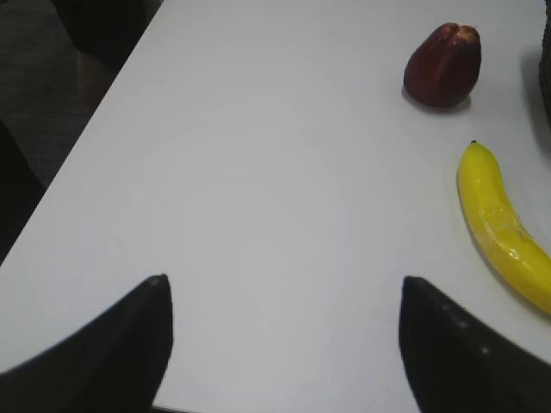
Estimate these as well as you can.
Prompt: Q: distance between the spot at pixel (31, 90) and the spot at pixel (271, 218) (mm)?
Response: They're about 1669 millimeters apart.

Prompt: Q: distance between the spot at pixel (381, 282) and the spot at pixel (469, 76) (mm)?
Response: They're about 223 millimeters apart.

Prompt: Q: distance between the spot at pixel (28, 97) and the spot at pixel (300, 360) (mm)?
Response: They're about 1721 millimeters apart.

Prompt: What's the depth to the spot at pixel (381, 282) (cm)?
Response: The spot at pixel (381, 282) sits about 30.3 centimeters away.

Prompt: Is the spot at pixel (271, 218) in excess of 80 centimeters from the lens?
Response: no

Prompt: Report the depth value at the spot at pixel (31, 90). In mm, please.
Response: It's about 1650 millimeters away.

